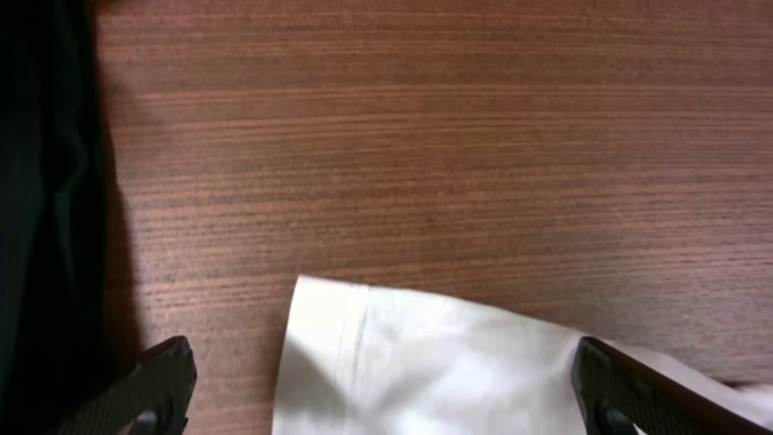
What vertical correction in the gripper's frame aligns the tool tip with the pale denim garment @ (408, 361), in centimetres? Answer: 3.1 centimetres down
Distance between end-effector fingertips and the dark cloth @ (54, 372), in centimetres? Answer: 9.4 centimetres
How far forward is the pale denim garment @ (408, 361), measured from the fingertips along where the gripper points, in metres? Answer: 0.028 metres
